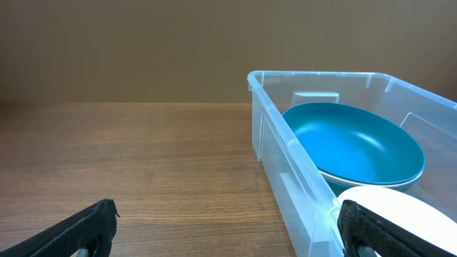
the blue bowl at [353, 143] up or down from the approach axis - Down.
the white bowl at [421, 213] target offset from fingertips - Right: 19.3cm, then down: 10.5cm, then forward: 9.9cm.
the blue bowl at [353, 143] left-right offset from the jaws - Right: 22.0cm.
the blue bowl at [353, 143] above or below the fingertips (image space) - Above.
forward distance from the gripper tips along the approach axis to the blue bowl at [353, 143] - 28.4cm.
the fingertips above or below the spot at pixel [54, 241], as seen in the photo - Above.
